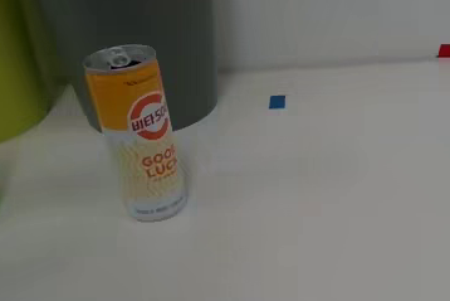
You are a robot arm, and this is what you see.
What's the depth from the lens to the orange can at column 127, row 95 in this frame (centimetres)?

34.8 centimetres.

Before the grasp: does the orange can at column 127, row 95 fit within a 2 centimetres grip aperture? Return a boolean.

False

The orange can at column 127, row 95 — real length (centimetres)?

13.9 centimetres.

